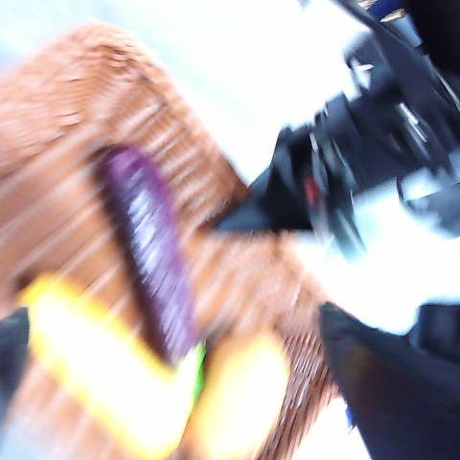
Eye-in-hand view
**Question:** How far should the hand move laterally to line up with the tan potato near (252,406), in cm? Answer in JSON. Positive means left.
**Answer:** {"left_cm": -1.1}

